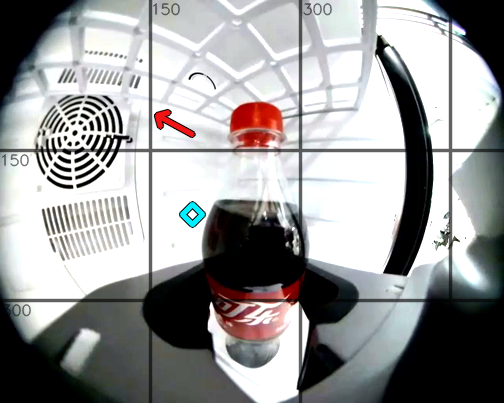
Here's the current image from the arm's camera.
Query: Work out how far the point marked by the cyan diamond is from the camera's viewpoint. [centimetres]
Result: 13.4
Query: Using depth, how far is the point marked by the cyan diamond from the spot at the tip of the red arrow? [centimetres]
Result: 11.7
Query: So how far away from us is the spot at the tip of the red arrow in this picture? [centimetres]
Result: 8.5
